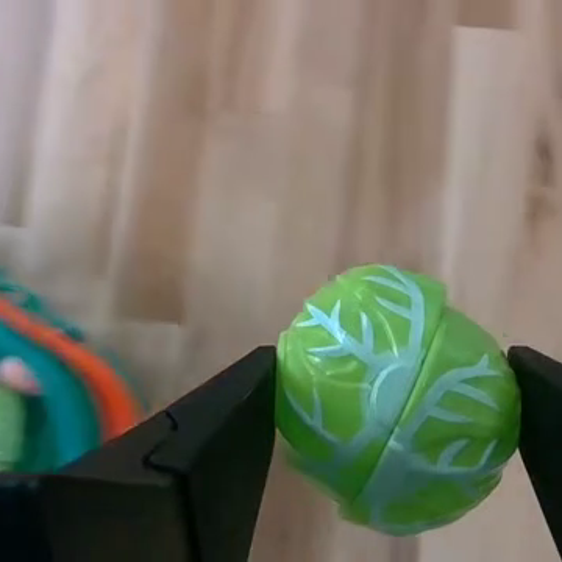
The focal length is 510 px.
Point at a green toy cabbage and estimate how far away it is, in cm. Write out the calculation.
Position in the image: (400, 391)
Endpoints: (305, 310), (485, 496)
Size in pixels = √((485 − 305)² + (496 − 310)²) = 259 px
Real size ≈ 4.8 cm
Depth = focal length × real size / size in pixels = 510 × 4.8 / 259 = 9.5 cm
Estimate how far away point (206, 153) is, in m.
0.275
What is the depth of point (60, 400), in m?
0.169
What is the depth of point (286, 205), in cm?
27.2
